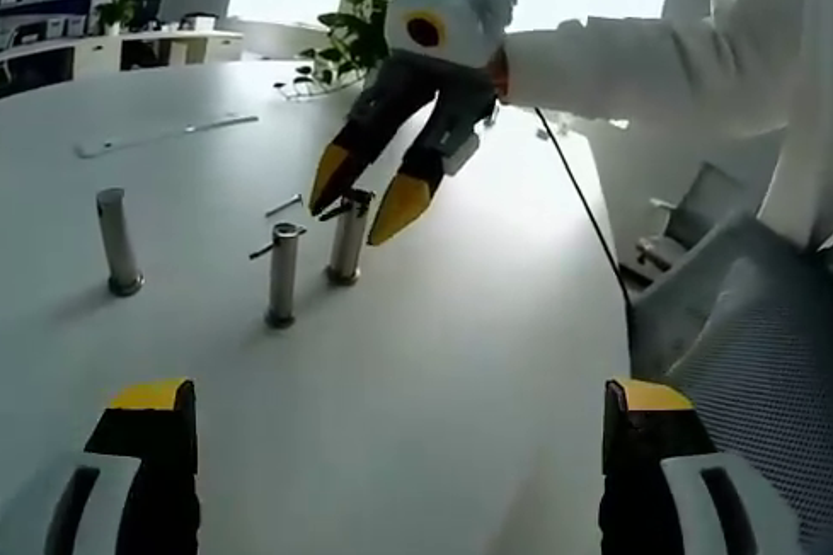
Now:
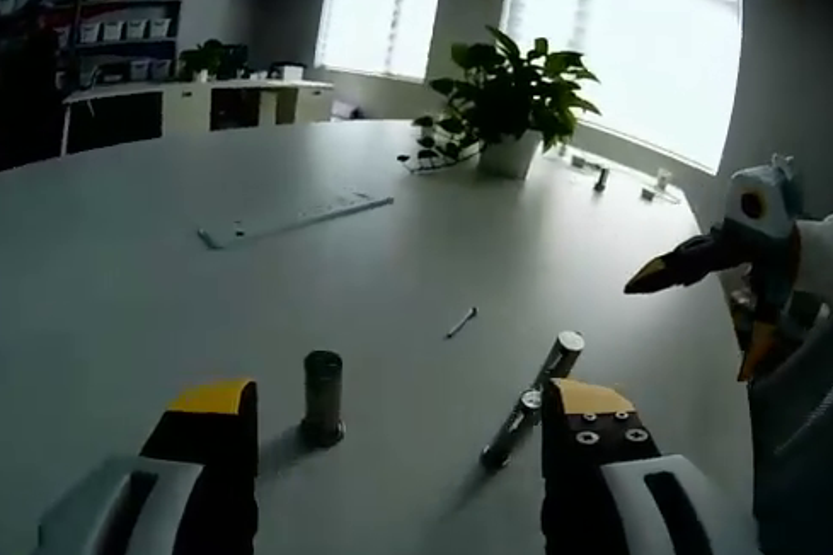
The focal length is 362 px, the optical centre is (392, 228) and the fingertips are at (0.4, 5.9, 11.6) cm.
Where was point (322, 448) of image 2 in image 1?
[123, 299]
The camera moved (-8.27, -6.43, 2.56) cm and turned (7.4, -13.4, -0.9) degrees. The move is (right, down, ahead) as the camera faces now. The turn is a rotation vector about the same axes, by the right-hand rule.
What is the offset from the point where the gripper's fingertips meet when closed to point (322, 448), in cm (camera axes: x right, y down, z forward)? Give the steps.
Same point in image 1: (123, 299)
Lens distortion: too large to triangulate
Depth ≈ 18.1 cm
Right of the camera ≈ -4.1 cm
Down from the camera ≈ 12.9 cm
Offset = (right, down, depth) − fingertips = (-4.1, 12.9, 18.1) − (0.4, 5.9, 11.6) = (-4.5, 7.0, 6.5) cm
Would the fingertips close on that exact spot? no
